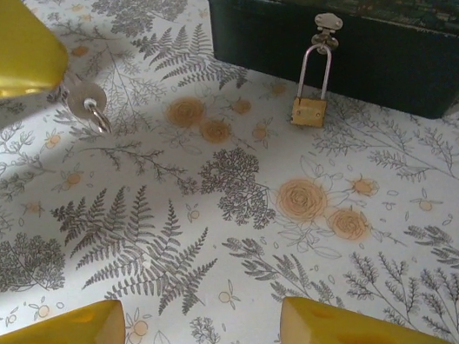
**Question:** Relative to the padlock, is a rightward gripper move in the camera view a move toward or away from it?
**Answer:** Toward.

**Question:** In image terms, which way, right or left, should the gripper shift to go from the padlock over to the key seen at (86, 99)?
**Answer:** Left.

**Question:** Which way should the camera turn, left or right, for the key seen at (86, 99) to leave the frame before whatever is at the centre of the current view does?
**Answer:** Right.

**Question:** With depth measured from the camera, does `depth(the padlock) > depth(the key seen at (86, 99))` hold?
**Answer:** Yes.

